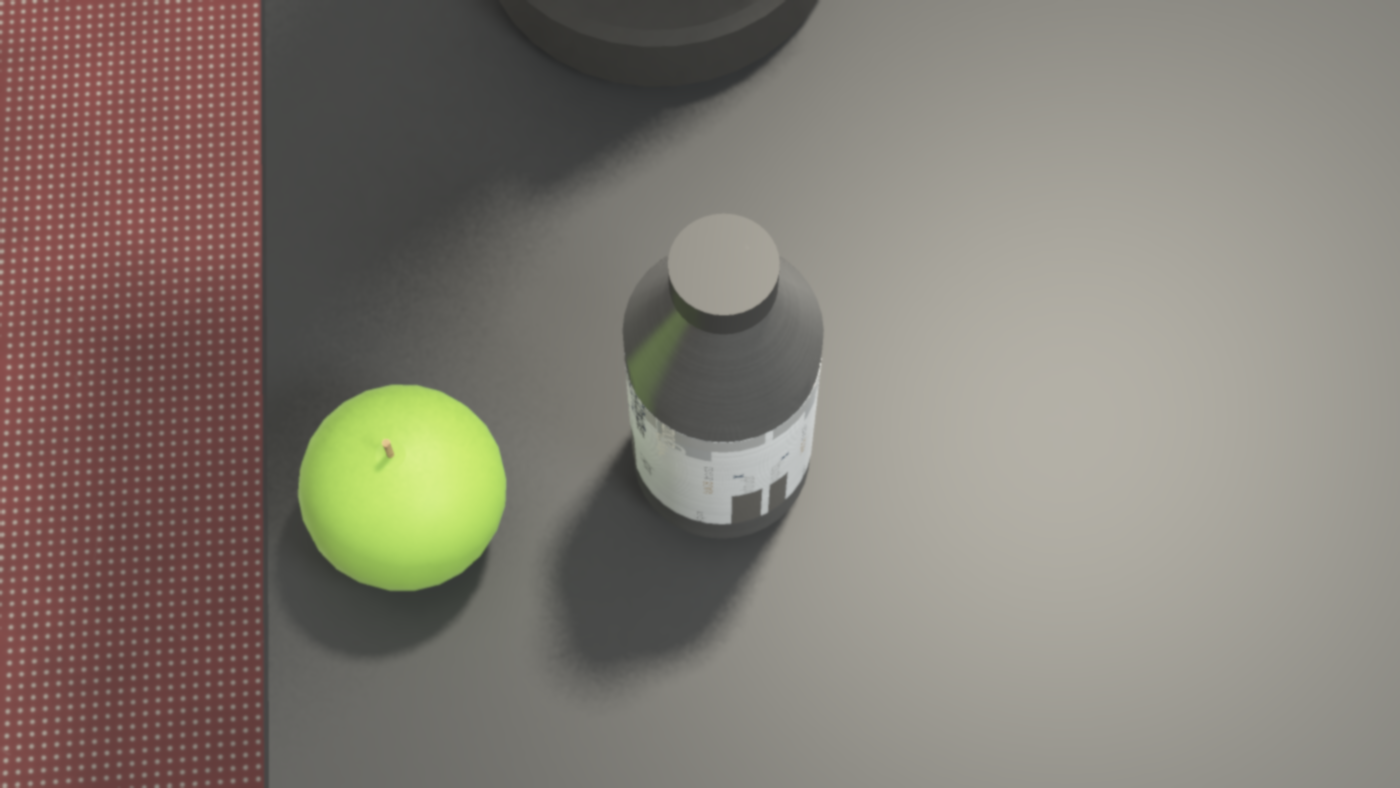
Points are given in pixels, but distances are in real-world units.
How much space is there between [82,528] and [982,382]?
97.7 centimetres

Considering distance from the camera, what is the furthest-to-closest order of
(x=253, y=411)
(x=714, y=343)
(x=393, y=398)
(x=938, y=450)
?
(x=253, y=411), (x=938, y=450), (x=393, y=398), (x=714, y=343)

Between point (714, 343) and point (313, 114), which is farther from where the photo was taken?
point (313, 114)

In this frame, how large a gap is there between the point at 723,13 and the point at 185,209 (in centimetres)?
97.8

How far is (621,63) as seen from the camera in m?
0.788

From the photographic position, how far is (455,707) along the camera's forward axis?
722 millimetres

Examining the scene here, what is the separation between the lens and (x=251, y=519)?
5.207 feet

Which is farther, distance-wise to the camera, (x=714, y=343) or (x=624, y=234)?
(x=624, y=234)

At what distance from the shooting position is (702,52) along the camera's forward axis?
30.82 inches

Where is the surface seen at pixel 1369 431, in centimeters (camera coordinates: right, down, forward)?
(21.9, 1.2, 75.6)

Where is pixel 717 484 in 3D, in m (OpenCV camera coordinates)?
(0.005, 0.027, 0.695)

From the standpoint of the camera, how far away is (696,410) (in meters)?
0.646

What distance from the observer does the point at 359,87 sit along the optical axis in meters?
0.805

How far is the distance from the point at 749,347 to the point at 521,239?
0.173m

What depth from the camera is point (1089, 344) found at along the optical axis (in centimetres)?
76.8

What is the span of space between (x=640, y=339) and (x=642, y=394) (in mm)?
18

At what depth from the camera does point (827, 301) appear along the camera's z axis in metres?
0.774
